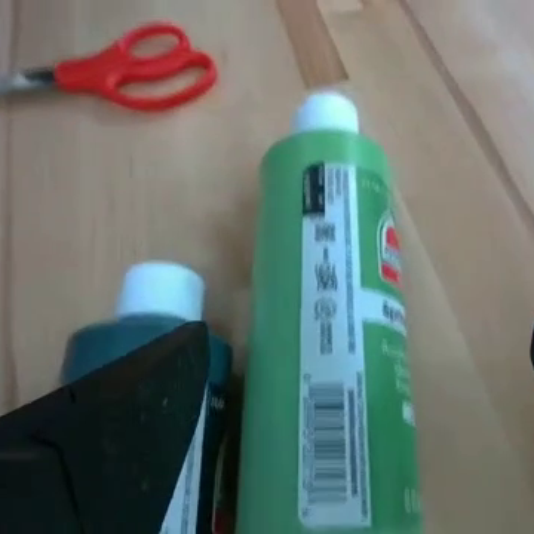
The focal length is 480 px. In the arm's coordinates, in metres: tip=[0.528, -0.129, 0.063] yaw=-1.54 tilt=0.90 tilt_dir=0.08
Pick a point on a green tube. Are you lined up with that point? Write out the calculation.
Green tube: pixel (333, 341)
Where the gripper would land if it went straight down: (384, 384)
Offset right in the picture ~ -0.014 m
Offset up in the picture ~ 0.010 m
Picture right, in the arm's axes = (cos(yaw), sin(yaw)) = (cos(-1.54), sin(-1.54)) = (0.031, -1.000)
Picture up, in the arm's axes = (-sin(yaw), cos(yaw)) = (1.000, 0.031)
Move = offset right * picture right + offset up * picture up = -0.014 * (0.031, -1.000) + 0.010 * (1.000, 0.031) = (0.010, 0.014) m
Target = tip + move = (0.528, -0.129) + (0.010, 0.014) = (0.538, -0.115) m
Distance to move = sqrt(0.010**2 + 0.014**2) = 0.017 m
Lined up (within 0.02 m)? 0.017 < 0.02, so yes
